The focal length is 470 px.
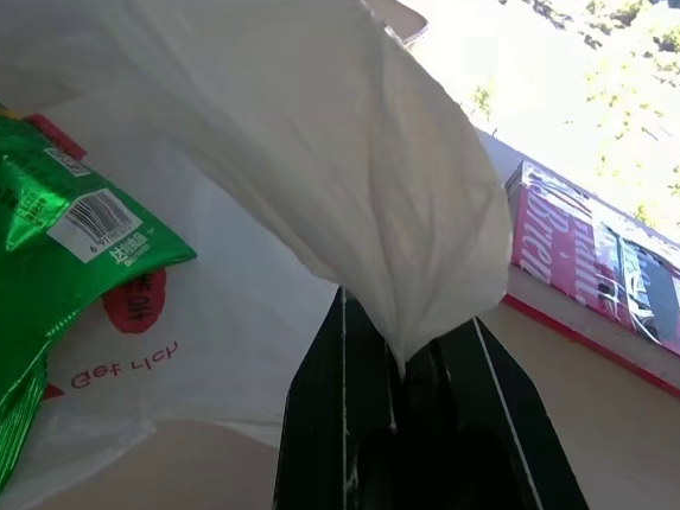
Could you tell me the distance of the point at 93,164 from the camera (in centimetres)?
21.2

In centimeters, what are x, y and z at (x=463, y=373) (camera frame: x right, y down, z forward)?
(1.6, 1.6, 6.3)

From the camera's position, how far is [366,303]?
7.0 cm

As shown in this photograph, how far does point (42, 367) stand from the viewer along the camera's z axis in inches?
5.68

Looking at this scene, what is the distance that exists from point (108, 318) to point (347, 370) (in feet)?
0.499

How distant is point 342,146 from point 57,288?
12.2 centimetres

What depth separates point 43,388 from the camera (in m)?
0.145

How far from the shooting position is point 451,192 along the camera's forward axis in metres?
0.072

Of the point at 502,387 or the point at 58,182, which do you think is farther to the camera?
the point at 58,182

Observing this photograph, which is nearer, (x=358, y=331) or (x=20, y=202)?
(x=358, y=331)

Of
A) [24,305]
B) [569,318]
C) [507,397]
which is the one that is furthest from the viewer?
[569,318]

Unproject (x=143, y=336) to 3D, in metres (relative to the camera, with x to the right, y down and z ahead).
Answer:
(-0.077, 0.032, 0.184)

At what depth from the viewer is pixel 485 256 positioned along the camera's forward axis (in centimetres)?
6.8

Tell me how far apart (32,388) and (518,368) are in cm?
14.2

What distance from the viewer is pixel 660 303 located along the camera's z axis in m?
0.331

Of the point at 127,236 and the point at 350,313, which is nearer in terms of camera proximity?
the point at 350,313

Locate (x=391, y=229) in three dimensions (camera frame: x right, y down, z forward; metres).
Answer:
(0.008, -0.004, 0.072)

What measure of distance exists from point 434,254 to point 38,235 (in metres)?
0.147

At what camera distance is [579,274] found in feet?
1.047

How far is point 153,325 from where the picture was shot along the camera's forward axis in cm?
18.7

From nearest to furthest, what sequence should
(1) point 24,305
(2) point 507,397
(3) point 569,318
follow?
(2) point 507,397 → (1) point 24,305 → (3) point 569,318

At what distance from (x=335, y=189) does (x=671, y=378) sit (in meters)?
0.330

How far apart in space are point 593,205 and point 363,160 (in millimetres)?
401
